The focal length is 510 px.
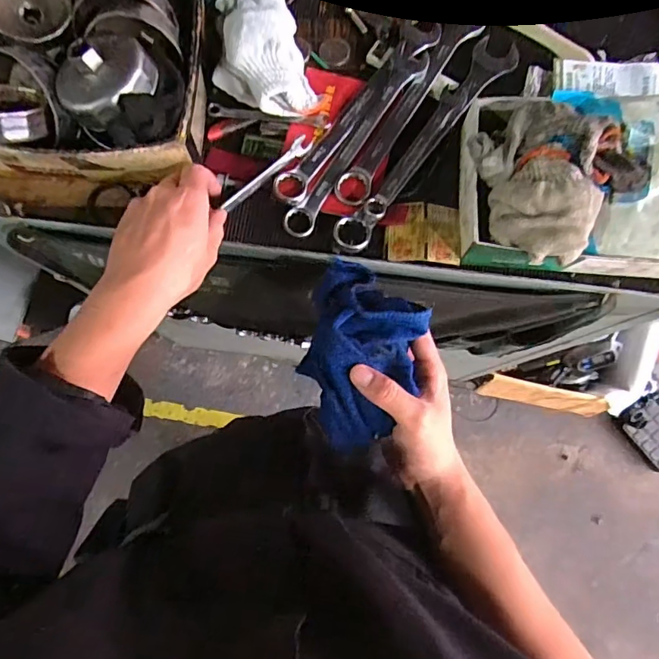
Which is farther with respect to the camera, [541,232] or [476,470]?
[476,470]

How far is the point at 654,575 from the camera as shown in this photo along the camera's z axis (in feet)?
4.48

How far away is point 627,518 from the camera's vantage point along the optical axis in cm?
139.5

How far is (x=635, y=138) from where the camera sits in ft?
1.39

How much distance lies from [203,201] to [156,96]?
0.306 feet

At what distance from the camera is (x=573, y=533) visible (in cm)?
139.8

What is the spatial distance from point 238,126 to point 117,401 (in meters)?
0.28

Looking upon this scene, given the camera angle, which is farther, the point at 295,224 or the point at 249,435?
the point at 249,435

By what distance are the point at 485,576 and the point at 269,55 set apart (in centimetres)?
46.2

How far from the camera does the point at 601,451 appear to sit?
1.39 m

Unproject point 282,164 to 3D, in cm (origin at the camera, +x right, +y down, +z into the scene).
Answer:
(-4.3, -15.1, 46.5)

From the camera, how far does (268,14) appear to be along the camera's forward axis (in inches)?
17.62

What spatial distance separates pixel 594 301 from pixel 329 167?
274 millimetres

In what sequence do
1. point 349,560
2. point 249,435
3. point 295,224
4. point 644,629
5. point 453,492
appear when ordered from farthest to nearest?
point 644,629 > point 249,435 > point 295,224 > point 453,492 > point 349,560

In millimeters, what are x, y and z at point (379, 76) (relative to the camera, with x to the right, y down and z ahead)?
(48, -247, 494)

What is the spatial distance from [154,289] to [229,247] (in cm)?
11.7

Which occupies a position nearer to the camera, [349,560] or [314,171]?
[349,560]

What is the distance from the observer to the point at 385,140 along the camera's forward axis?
0.48m

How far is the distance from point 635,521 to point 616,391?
1.422 ft

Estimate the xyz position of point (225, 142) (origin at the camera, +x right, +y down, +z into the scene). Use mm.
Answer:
(-100, -180, 489)

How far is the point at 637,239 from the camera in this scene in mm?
423

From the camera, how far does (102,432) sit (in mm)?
363

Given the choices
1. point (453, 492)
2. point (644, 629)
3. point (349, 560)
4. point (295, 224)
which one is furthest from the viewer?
point (644, 629)
